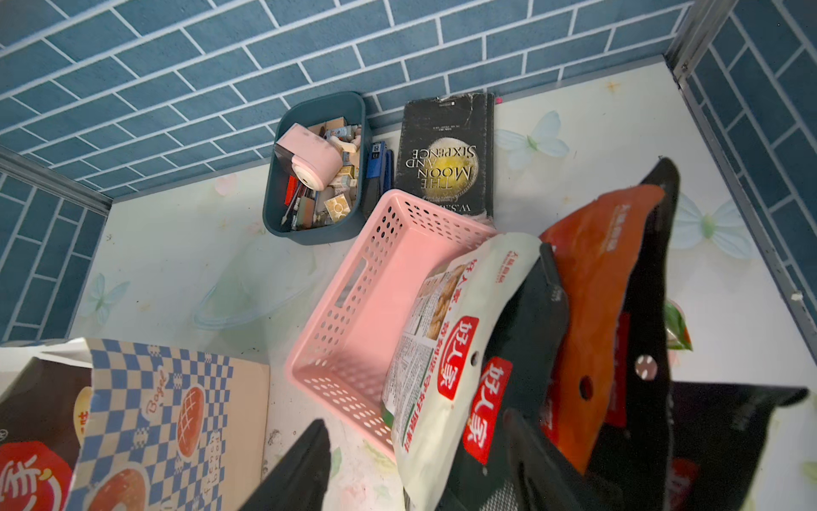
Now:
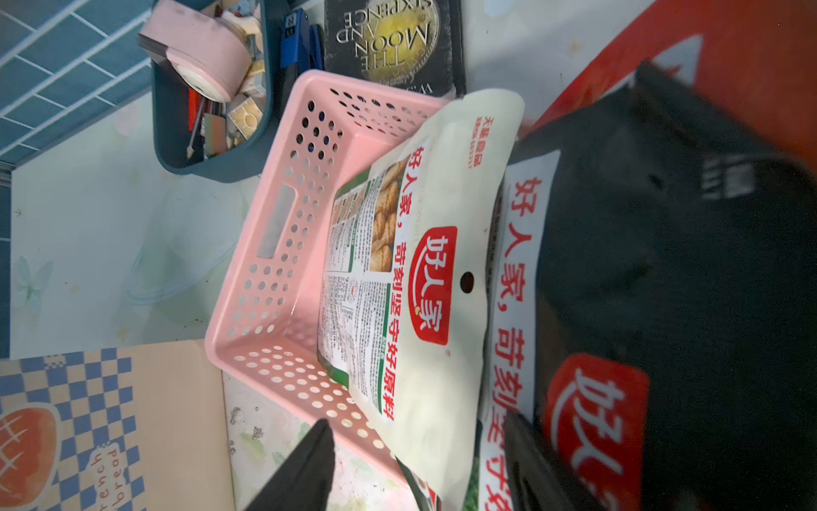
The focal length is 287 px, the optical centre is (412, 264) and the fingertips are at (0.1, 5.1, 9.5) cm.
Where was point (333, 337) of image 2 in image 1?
[391, 383]
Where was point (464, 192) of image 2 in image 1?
[489, 296]
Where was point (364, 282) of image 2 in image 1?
[420, 344]
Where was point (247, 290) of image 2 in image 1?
[321, 329]
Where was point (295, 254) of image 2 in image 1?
[354, 307]
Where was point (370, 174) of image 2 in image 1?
[448, 268]
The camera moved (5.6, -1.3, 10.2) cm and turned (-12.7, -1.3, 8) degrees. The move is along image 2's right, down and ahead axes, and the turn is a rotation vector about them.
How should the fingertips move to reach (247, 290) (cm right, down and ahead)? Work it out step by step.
Match in image 1: (321, 329)
Lens distortion: small
Corrected for the turn = (321, 329) rotated by (12.7, 1.3, -8) degrees = (336, 275)
Shift in x = 336 - 247 = 89 px
Pixels from centre = 336 - 412 = -76 px
Depth = (focal length × move right - pixels from centre × move ahead) / shift = (287 × 5.6 - (-76) × 10.2) / 89 = (1607.2 - (-775.2)) / 89 = 2382.4 / 89 = 26.8 cm
Right of the camera ≈ -15.5 cm
Down from the camera ≈ 2.2 cm
Offset = (right, down, depth) - fingertips = (-15.5, 2.2, 26.8) - (0.1, 5.1, 9.5) = (-15.6, -2.9, 17.3) cm
If I closed now, would that point be between the fingertips? no
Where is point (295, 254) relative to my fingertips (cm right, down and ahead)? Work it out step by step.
Match in image 1: (354, 307)
Lens distortion: small
Corrected for the turn = (354, 307) rotated by (12.7, 1.3, -8) degrees = (363, 250)
Shift in x = 363 - 295 = 68 px
Pixels from centre = 363 - 412 = -49 px
Depth = (focal length × move right - pixels from centre × move ahead) / shift = (287 × 5.6 - (-49) × 10.2) / 68 = (1607.2 - (-499.8)) / 68 = 2107 / 68 = 31.0 cm
Right of the camera = (x - centre x) × depth / focal length = (295 - 412) × 31.0 / 287 = -12.6 cm
Down from the camera = (y - centre y) × depth / focal length = (254 - 264) × 31.0 / 287 = -1.1 cm
Offset = (right, down, depth) - fingertips = (-12.6, -1.1, 31.0) - (0.1, 5.1, 9.5) = (-12.7, -6.2, 21.5) cm
If I closed now, would that point be between the fingertips? no
